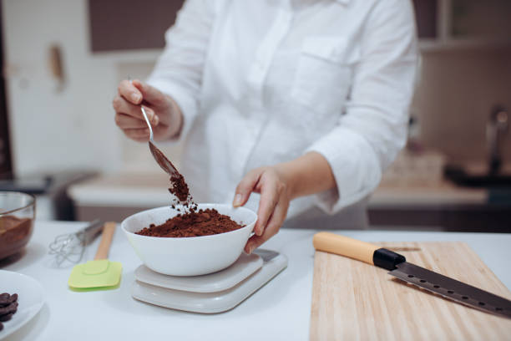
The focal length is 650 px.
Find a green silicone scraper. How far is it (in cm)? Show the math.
Location: (98, 267)
Endpoints: (85, 290), (115, 223)
Size in pixels = sqrt((115 - 85)**2 + (290 - 223)**2) = 73 px
Actual size ~ 10.3 cm
Distance from the camera = focal length * actual size / size in pixels = 650 * 10.3 / 73 = 91.7 cm
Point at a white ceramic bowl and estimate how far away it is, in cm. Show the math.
Location: (191, 246)
Endpoints: (131, 244), (248, 237)
Size in pixels = sqrt((248 - 131)**2 + (244 - 237)**2) = 117 px
Actual size ~ 15.0 cm
Distance from the camera = focal length * actual size / size in pixels = 650 * 15.0 / 117 = 83.3 cm
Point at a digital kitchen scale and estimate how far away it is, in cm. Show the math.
Location: (209, 284)
Endpoints: (134, 297), (286, 266)
Size in pixels = sqrt((286 - 134)**2 + (297 - 266)**2) = 155 px
Actual size ~ 20.2 cm
Distance from the camera = focal length * actual size / size in pixels = 650 * 20.2 / 155 = 84.7 cm
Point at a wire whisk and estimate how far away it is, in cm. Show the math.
Location: (73, 244)
Endpoints: (55, 257), (102, 223)
Size in pixels = sqrt((102 - 55)**2 + (257 - 223)**2) = 58 px
Actual size ~ 9.5 cm
Distance from the camera = focal length * actual size / size in pixels = 650 * 9.5 / 58 = 106.5 cm
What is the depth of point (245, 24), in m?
1.327
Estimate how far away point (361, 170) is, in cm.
115.8
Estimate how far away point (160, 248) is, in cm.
82.2
